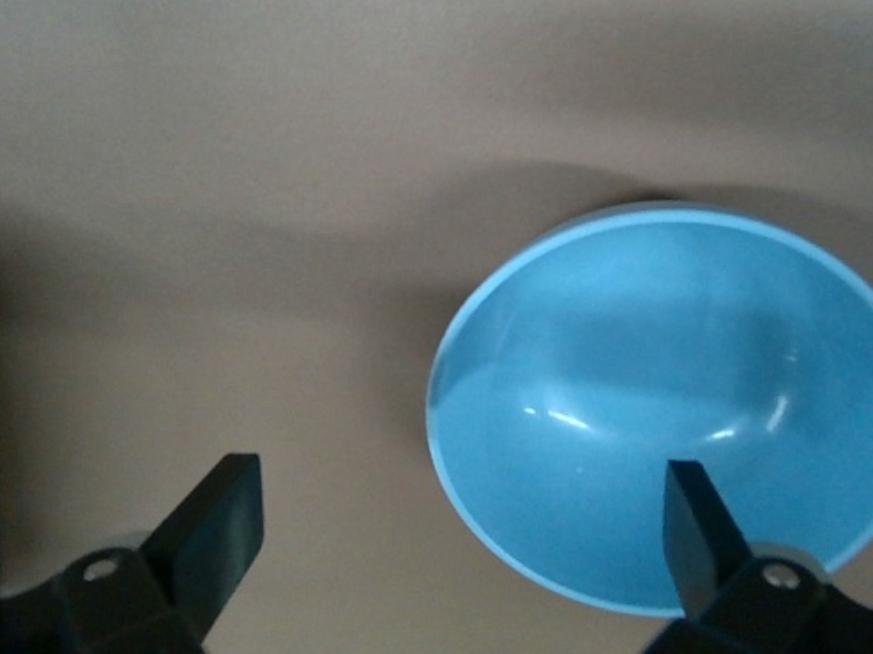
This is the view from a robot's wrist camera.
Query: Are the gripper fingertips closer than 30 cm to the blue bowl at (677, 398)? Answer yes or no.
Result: Yes.
